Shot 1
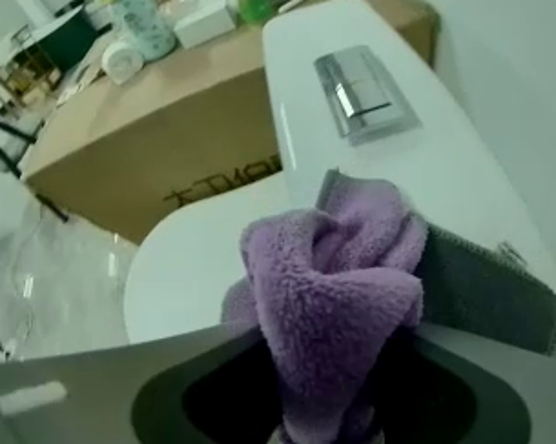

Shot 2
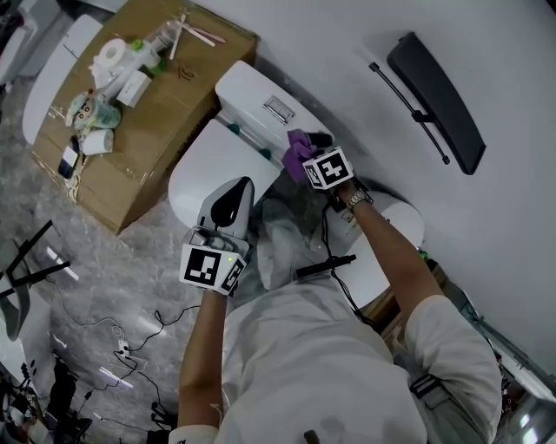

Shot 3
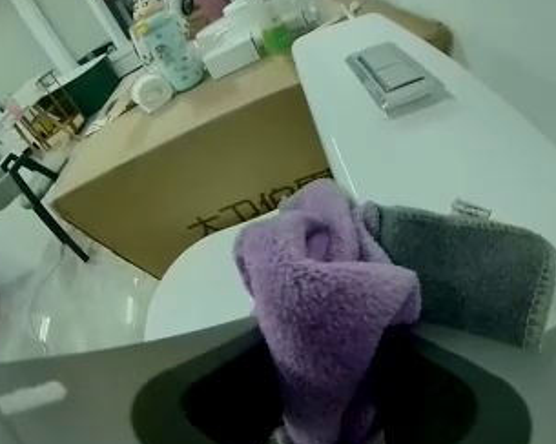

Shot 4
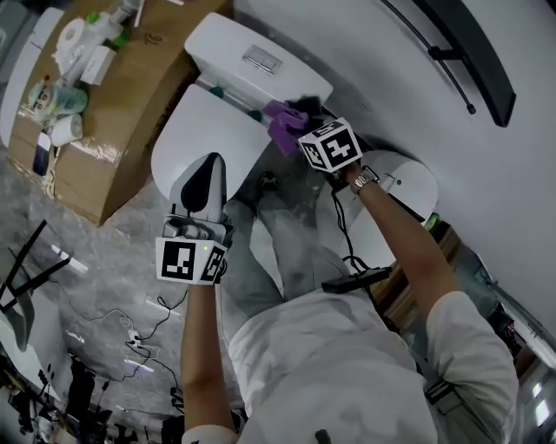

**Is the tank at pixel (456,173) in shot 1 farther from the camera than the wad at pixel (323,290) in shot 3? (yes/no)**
yes

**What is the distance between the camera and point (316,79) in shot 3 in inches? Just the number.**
8.8

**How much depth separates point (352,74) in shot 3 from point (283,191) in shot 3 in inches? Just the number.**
14.3

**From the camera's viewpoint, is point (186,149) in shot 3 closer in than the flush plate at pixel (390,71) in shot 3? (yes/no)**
no

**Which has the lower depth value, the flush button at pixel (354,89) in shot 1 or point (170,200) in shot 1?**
flush button at pixel (354,89) in shot 1

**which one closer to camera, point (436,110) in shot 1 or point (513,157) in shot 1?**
point (436,110) in shot 1

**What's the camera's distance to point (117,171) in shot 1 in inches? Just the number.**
20.1

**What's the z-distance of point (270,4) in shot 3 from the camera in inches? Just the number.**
16.8

